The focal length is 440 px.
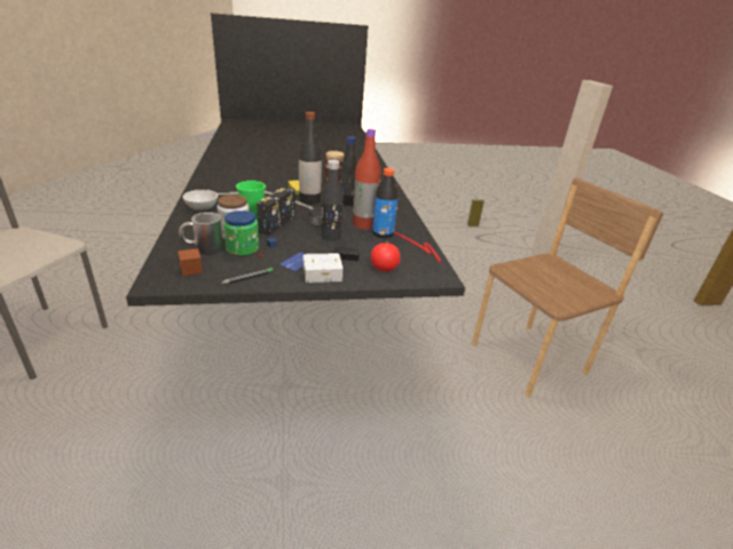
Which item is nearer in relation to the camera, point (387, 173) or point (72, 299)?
point (387, 173)

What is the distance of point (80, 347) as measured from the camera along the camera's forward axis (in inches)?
80.45

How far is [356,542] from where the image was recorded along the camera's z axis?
1380 mm

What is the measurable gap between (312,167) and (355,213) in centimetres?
23.6

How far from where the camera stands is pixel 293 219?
1.425m

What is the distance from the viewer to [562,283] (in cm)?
195.3

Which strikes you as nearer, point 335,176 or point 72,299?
point 335,176

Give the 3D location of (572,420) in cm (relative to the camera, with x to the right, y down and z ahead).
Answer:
(87.6, 62.3, 187.4)

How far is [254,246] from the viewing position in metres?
1.200

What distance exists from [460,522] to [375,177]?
3.802ft

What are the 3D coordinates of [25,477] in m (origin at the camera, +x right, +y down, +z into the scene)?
(-1.151, 0.687, 1.485)

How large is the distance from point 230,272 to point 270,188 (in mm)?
623

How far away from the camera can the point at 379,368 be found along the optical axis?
6.763ft

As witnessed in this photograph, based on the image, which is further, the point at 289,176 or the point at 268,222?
the point at 289,176

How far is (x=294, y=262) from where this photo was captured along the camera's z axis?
118.2cm

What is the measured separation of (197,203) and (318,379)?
968 millimetres

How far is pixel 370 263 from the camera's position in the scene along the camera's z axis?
3.964 ft
